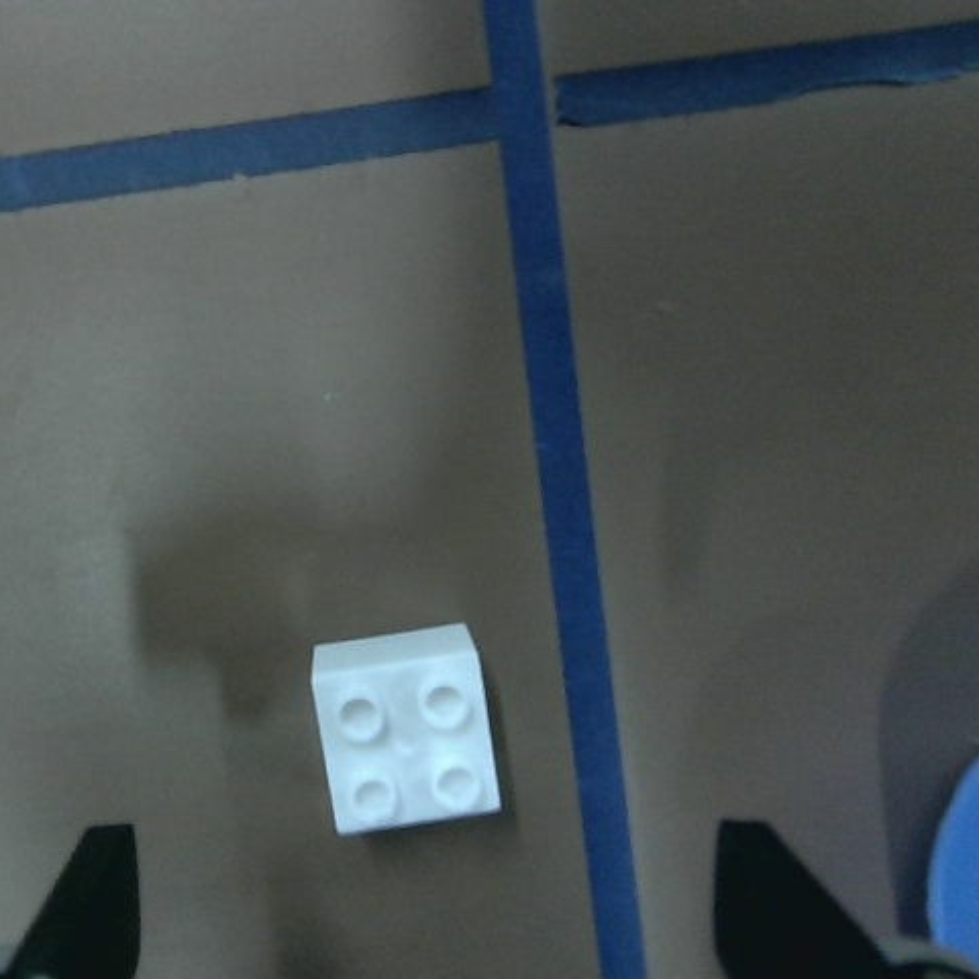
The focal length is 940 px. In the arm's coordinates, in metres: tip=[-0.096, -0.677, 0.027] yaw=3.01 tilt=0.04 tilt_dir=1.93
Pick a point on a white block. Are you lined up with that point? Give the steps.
White block: pixel (400, 698)
Spot straight below the gripper: (424, 796)
Offset right in the image ≈ -0.004 m
Offset up in the image ≈ 0.019 m
Image right, in the arm's axes = (cos(yaw), sin(yaw)) = (cos(3.01), sin(3.01)) = (-0.991, 0.131)
Image up, in the arm's axes = (-sin(yaw), cos(yaw)) = (-0.131, -0.991)
Move = offset right × image right + offset up × image up = -0.004 × (-0.991, 0.131) + 0.019 × (-0.131, -0.991) = (0.001, -0.019) m
Goal = tip + move = (-0.096, -0.677) + (0.001, -0.019) = (-0.095, -0.696) m
Length of the move = √(0.001² + (-0.019)²) = 0.019 m
Lined up (within 0.02 m)? 0.019 < 0.02, so yes
